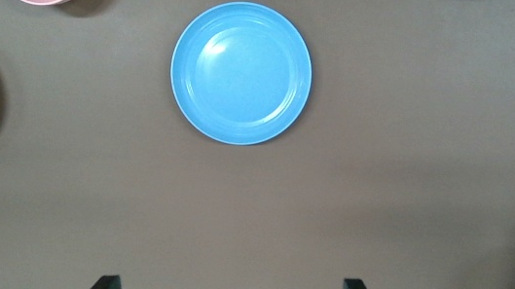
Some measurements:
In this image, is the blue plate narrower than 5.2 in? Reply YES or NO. NO.
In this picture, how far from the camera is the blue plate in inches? 21.5 in.
